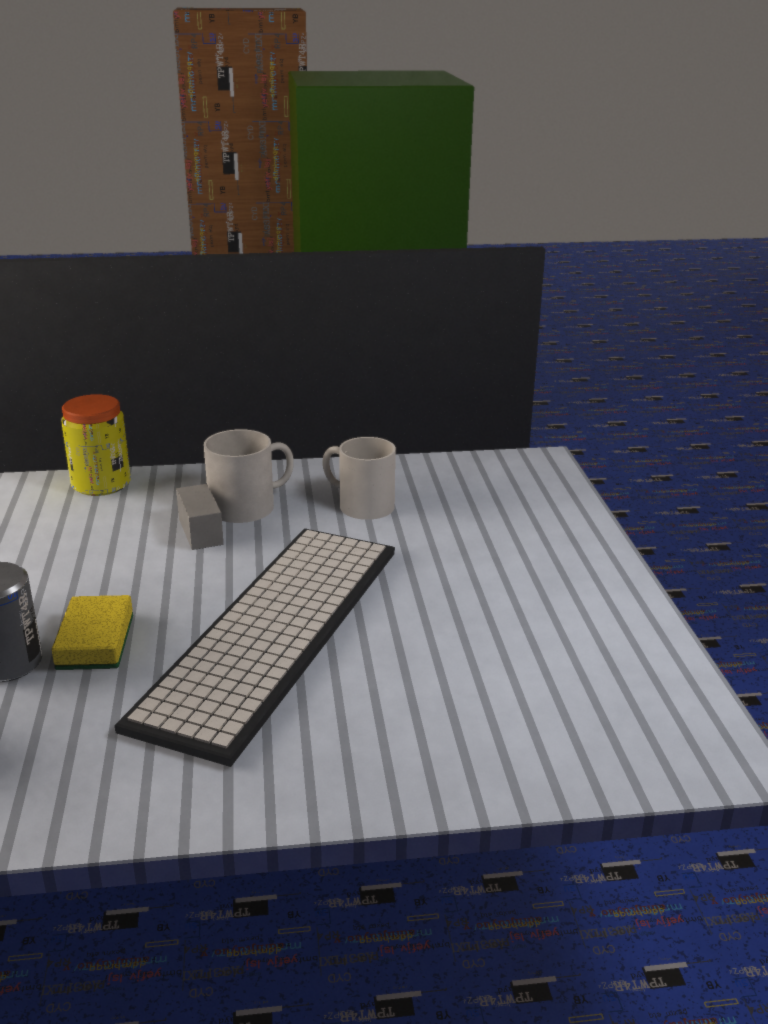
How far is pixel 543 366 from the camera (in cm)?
404.3

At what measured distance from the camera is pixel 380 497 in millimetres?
1416

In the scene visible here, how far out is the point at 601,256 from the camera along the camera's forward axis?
5567 mm

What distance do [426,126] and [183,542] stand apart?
172.6 centimetres

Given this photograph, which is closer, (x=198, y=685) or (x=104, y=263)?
(x=198, y=685)

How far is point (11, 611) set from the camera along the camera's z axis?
1.066 m

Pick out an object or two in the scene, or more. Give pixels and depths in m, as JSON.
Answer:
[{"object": "sponge", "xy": [93, 633], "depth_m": 1.131}, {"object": "keyboard", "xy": [256, 649], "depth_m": 1.129}]

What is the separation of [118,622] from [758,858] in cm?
127.1

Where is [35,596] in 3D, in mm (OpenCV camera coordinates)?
(-421, 102, 1248)

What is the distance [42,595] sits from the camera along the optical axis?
1250 millimetres

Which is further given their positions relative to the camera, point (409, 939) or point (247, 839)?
point (409, 939)

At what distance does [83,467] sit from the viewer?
145.6 centimetres

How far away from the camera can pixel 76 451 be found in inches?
56.99

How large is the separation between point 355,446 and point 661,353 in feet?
9.930

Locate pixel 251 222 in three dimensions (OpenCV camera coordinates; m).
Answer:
(-0.431, -0.941, 3.359)

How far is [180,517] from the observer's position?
1.404 metres

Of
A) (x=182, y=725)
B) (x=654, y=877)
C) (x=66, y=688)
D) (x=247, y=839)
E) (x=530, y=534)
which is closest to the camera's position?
(x=247, y=839)

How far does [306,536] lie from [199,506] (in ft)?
0.478
